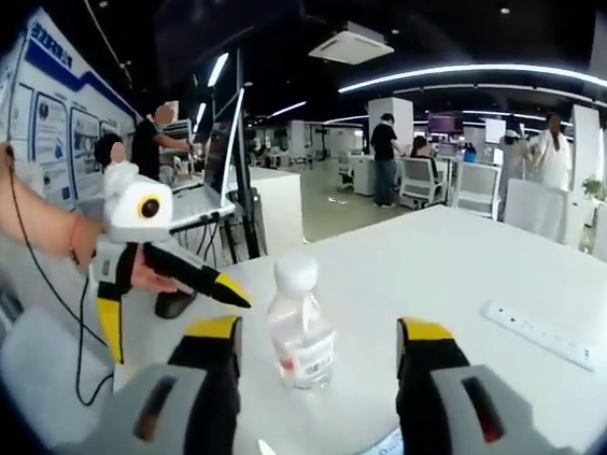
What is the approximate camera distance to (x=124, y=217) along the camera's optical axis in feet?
0.550

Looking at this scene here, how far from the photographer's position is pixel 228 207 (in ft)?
1.446

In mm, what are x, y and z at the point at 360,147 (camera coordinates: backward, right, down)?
(-5106, 1352, -1924)

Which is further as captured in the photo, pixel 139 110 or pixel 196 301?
pixel 139 110

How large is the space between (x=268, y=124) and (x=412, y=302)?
5427mm

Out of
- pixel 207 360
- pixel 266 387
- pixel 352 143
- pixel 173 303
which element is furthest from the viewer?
pixel 352 143

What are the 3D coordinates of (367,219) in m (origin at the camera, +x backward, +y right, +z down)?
(-2.869, 0.834, -0.097)

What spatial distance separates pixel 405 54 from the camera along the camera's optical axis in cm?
266.8

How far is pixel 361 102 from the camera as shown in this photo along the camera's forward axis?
535.3cm

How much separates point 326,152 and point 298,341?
5.429 metres

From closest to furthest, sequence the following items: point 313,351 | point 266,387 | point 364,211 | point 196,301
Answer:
1. point 313,351
2. point 266,387
3. point 196,301
4. point 364,211

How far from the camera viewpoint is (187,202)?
0.524 m

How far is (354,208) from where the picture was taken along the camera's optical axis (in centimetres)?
341.8

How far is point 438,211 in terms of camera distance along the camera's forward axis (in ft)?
2.700

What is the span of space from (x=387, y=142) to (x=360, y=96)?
302.6cm

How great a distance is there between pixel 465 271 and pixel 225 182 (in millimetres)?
551

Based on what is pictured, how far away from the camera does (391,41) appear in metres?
2.314

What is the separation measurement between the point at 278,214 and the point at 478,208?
6.382 feet

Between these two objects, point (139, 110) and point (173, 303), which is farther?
point (139, 110)

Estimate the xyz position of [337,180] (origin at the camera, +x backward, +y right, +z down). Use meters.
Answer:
(-5.035, 0.768, -1.078)

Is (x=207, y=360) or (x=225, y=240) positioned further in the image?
(x=225, y=240)

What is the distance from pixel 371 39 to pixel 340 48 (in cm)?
49.5

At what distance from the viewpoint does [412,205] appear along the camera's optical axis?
283.7 cm
